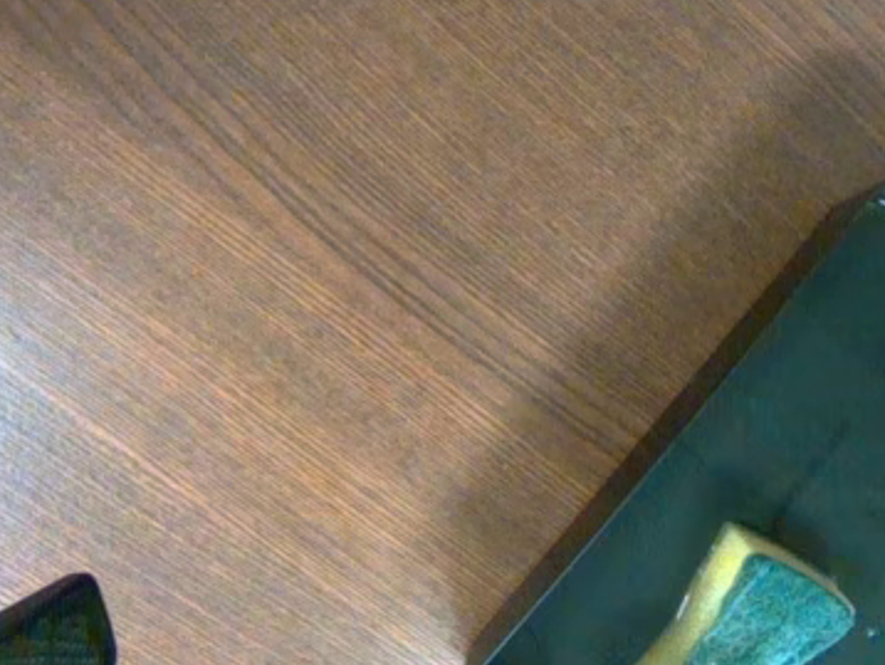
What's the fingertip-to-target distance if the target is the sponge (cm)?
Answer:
~23.5cm
